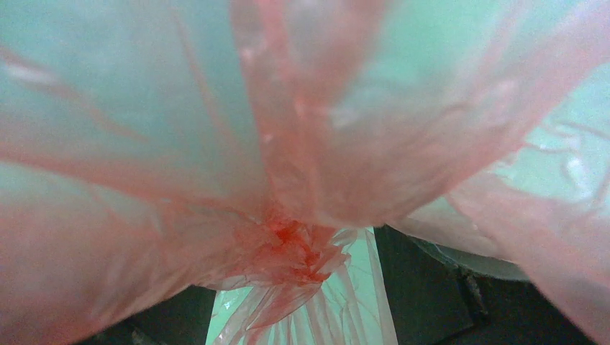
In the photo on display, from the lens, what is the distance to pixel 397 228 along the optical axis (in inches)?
4.42

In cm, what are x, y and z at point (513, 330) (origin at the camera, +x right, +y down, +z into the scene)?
(3.8, 2.8, 5.5)

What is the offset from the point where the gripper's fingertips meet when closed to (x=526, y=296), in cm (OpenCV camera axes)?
(3.6, 0.2, -10.2)

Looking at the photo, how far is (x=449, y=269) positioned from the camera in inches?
2.86

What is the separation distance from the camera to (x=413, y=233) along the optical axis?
4.00 inches

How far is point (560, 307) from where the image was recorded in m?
0.045

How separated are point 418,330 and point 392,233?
36 millimetres

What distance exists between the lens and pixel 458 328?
0.223 ft

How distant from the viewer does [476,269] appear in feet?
0.227

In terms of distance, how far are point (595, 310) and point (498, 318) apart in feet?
0.056

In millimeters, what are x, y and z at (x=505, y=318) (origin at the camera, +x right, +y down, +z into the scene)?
(35, 25, 54)

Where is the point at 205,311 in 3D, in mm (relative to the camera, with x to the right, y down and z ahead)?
(-36, 50, 113)

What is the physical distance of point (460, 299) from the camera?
67 millimetres

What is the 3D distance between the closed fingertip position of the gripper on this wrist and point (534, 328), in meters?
0.107

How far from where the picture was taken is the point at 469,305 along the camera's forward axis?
0.064 metres

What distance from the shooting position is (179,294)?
90 mm

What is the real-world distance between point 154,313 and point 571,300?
8.2 cm
